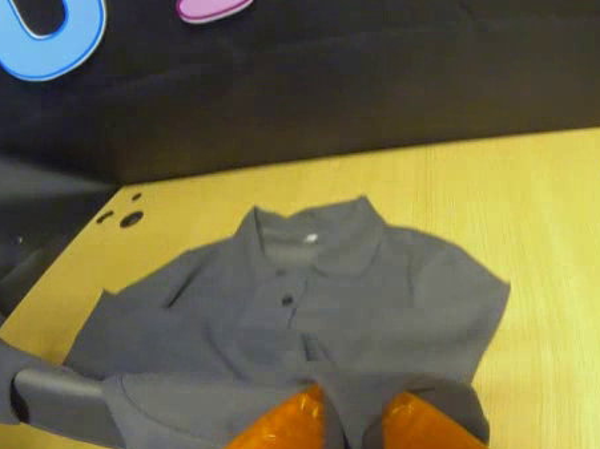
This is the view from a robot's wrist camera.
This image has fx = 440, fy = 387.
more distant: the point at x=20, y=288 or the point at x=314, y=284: The point at x=20, y=288.
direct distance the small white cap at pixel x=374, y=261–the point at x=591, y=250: Can't see any small white cap.
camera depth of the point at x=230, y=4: 19.2 inches.
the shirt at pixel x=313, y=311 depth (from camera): 17.0 inches.
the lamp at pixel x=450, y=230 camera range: Not in this picture.
